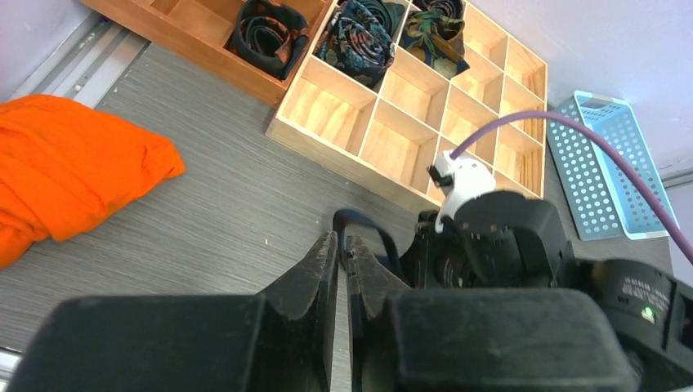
Which way should the end effector shift to line up with the light wooden tray at <408, 114>, left or right? Return JSON. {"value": "right"}
Should the TCP slide left or right to align with the orange cloth at <82, 161>? Return JSON. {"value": "left"}
Report the distance the orange cloth at <82, 161> lies ahead of the fingertips along the gripper's heading. Report lengths in centimetres. Return JSON. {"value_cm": 14.0}
What advance is still needed to bring the fingertips level with the light wooden tray at <408, 114>, in centimetres? Return JSON. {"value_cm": 33.3}
